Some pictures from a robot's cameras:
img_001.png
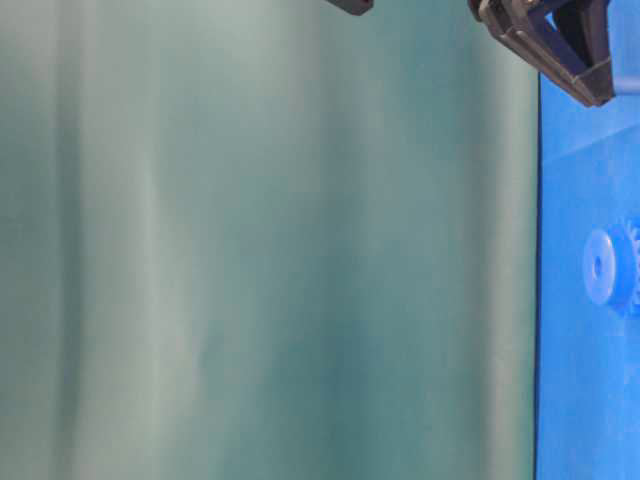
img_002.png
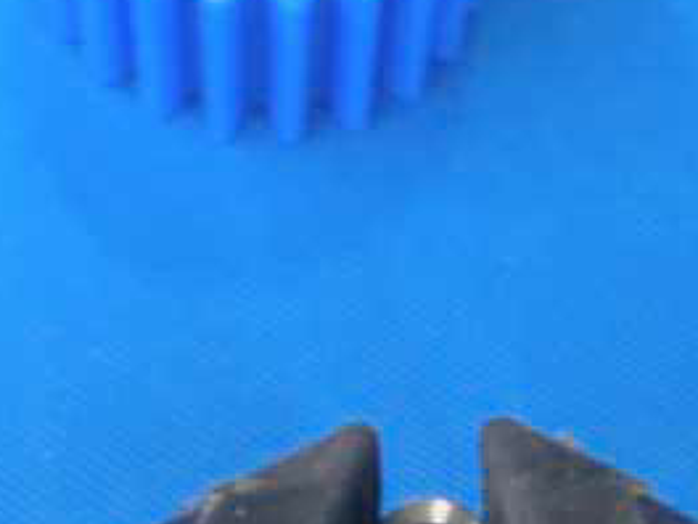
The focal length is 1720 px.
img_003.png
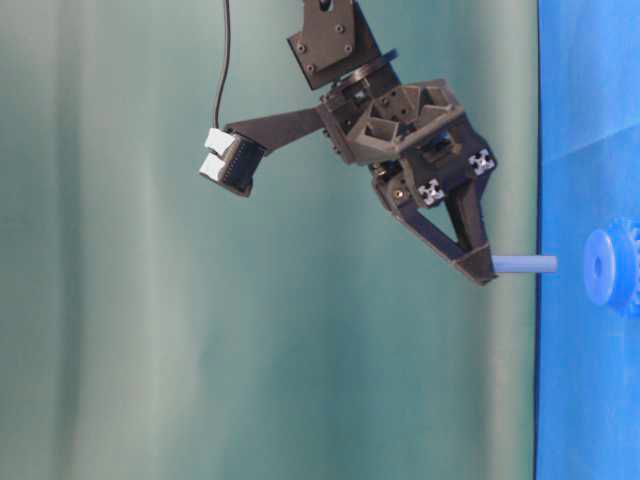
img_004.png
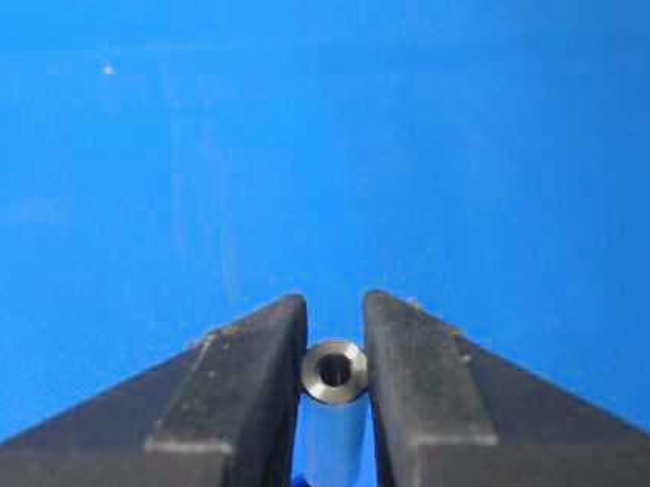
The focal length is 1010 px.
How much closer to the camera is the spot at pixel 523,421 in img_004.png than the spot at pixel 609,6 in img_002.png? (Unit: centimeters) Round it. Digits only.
16

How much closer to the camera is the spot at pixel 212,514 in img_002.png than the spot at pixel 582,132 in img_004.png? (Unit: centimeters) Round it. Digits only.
22

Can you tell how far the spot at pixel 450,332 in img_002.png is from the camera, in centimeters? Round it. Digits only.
23

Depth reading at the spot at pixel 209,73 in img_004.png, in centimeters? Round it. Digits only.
34

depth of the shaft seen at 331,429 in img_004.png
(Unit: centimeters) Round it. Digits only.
15

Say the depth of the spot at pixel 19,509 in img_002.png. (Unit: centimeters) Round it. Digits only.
21

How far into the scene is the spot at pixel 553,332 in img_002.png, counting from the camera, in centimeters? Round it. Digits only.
23

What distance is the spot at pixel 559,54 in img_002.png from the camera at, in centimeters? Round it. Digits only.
25

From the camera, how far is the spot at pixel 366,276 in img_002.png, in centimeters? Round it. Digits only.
23

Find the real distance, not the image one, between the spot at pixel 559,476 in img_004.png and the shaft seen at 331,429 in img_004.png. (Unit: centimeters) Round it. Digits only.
7

